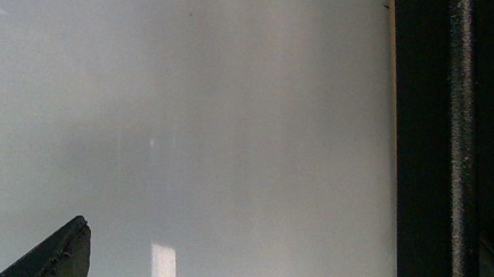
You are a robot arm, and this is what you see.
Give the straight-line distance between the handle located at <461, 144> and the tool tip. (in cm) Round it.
5 centimeters
